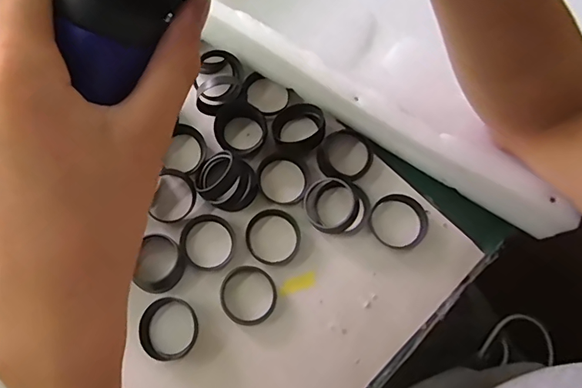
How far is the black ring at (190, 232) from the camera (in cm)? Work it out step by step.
Endpoints: (207, 214), (207, 272)
True size ≈ 4.7 cm
Apparent size = 272 - 214 = 58 px
Focal length ≈ 460 px
Distance = focal length * true size / apparent size = 460 * 4.7 / 58 = 37.3 cm
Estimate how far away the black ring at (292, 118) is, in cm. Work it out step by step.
Endpoints: (271, 127), (325, 127)
True size ≈ 4.7 cm
Apparent size = 325 - 271 = 54 px
Distance = focal length * true size / apparent size = 460 * 4.7 / 54 = 40.0 cm
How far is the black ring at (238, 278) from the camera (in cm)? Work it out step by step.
Endpoints: (248, 265), (248, 327)
True size ≈ 4.7 cm
Apparent size = 327 - 265 = 62 px
Distance = focal length * true size / apparent size = 460 * 4.7 / 62 = 34.9 cm
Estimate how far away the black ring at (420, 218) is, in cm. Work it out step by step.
Endpoints: (366, 222), (429, 222)
True size ≈ 5.0 cm
Apparent size = 429 - 366 = 63 px
Distance = focal length * true size / apparent size = 460 * 5.0 / 63 = 36.5 cm
